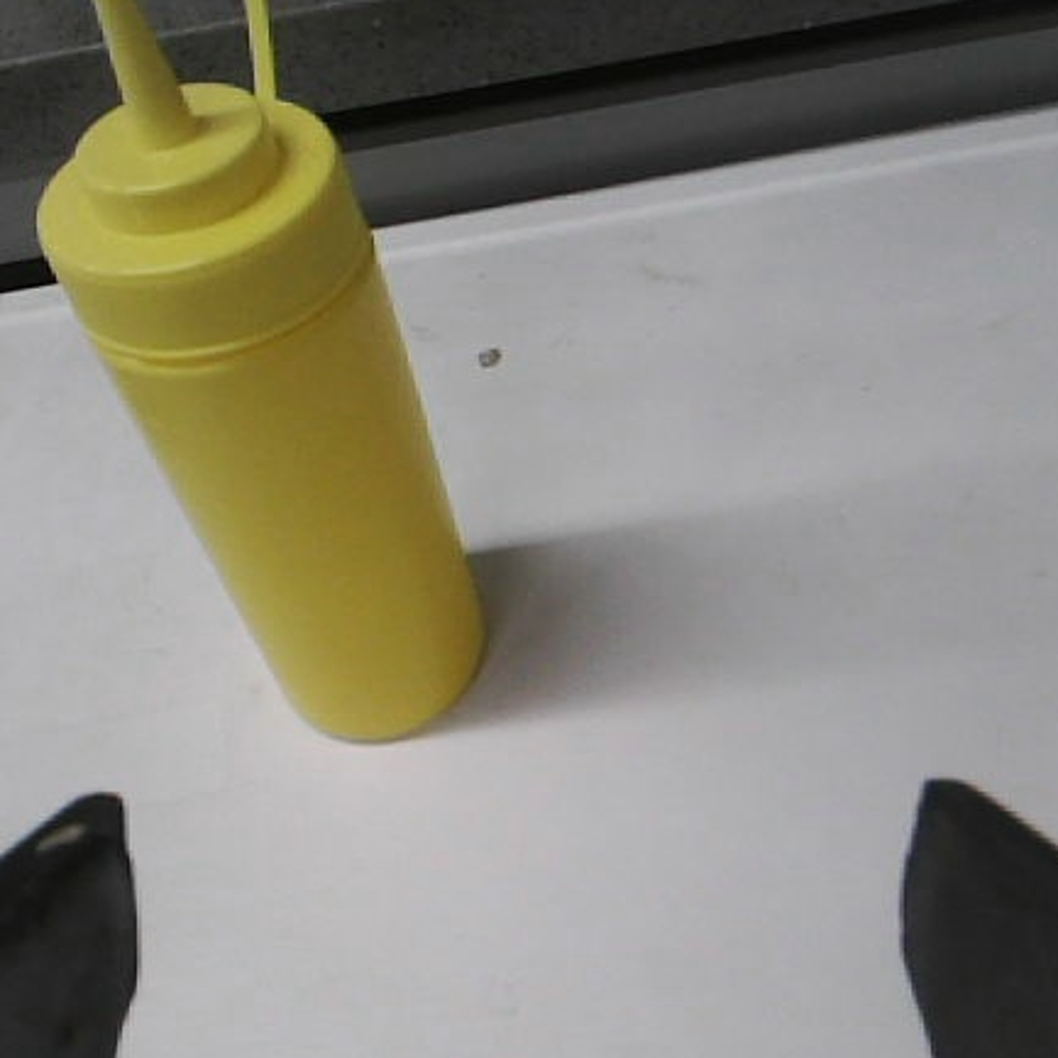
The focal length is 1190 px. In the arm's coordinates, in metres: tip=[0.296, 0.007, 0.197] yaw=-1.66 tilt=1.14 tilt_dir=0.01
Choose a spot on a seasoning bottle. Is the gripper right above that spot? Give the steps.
Seasoning bottle: at (272, 419)
Going straight down, the gripper lands: below the picture
Gap right in the picture: about -0.058 m
Gap up in the picture: about 0.123 m
Picture right, in the arm's axes = (cos(yaw), sin(yaw)) = (cos(-1.66), sin(-1.66)) = (-0.089, -0.996)
Picture up, in the arm's axes = (-sin(yaw), cos(yaw)) = (0.996, -0.089)
Move = gap right * picture right + gap up * picture up = -0.058 * (-0.089, -0.996) + 0.123 * (0.996, -0.089) = (0.128, 0.047) m
Goal = tip + move = (0.296, 0.007) + (0.128, 0.047) = (0.424, 0.054) m
Length of the move = sqrt(0.128^2 + 0.047^2) = 0.136 m
Lined up (within 0.02 m)? 0.136 >= 0.02, so no
